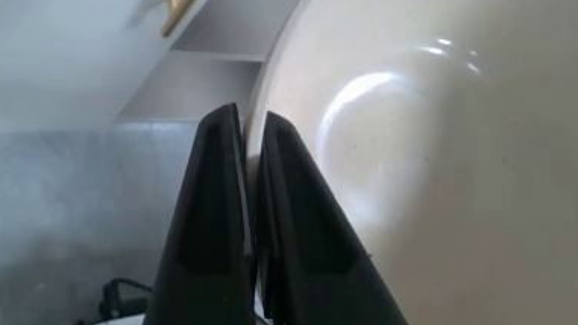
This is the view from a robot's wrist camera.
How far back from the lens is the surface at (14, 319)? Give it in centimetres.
78.6cm
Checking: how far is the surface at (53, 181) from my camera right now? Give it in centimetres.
85.0cm
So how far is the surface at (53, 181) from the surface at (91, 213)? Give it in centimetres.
9.2cm
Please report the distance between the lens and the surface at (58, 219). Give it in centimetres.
84.8cm
